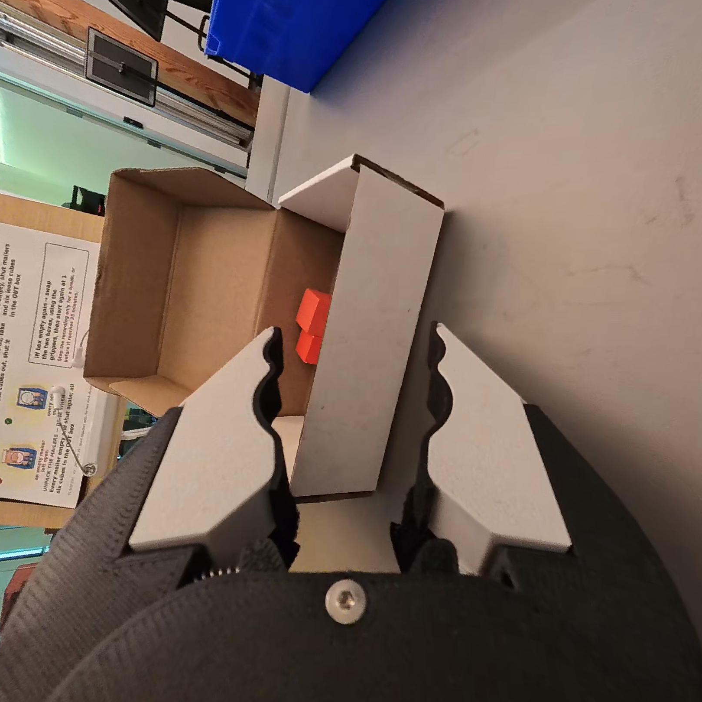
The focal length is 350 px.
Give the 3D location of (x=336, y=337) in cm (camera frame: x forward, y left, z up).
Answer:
(15.5, 0.5, 0.6)

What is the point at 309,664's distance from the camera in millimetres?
43

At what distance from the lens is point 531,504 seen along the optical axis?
6.5 cm

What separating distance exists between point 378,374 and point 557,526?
113 mm

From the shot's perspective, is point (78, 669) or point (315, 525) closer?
point (78, 669)

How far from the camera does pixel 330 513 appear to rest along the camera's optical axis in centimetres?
22.4

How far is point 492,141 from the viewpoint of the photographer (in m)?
0.157

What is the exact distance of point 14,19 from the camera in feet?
10.598

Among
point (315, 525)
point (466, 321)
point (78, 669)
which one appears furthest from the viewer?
point (315, 525)

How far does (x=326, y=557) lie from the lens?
22.0 cm

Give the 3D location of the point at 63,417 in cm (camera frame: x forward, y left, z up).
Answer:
(37.8, 30.4, -7.1)

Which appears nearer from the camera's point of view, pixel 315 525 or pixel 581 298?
pixel 581 298

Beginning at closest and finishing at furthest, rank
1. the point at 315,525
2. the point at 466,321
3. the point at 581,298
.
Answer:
the point at 581,298
the point at 466,321
the point at 315,525

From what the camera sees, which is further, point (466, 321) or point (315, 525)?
point (315, 525)

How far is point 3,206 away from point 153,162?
419.1 centimetres

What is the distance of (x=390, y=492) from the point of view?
17.8 centimetres

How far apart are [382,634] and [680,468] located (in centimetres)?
9.1

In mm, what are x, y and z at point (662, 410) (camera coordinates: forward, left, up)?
(92, -85, -16)

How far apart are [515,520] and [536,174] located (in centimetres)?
13.0

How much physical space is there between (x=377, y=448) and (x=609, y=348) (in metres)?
0.111

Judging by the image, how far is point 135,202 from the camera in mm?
264

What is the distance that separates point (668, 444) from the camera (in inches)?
3.53

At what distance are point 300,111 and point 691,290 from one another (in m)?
0.424
